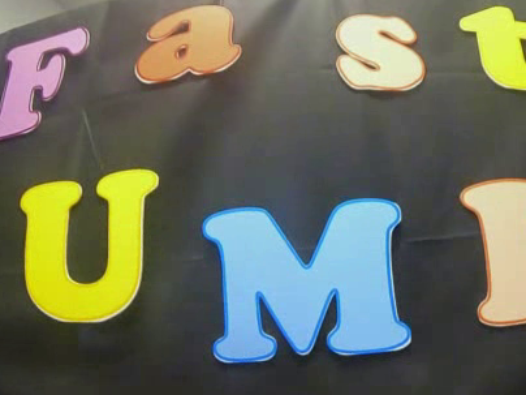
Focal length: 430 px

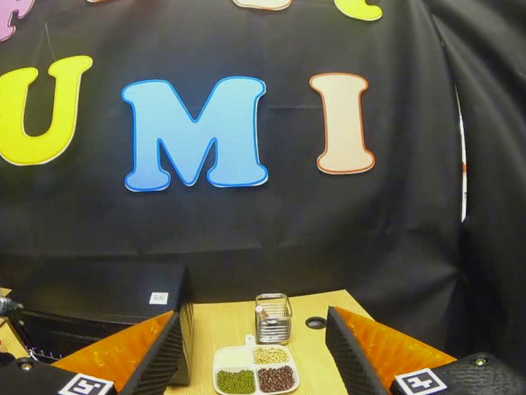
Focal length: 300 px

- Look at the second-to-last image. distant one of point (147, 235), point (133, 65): point (133, 65)
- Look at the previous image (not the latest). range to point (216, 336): 69 cm
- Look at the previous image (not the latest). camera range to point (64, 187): 80 cm
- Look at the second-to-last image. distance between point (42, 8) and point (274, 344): 244 cm
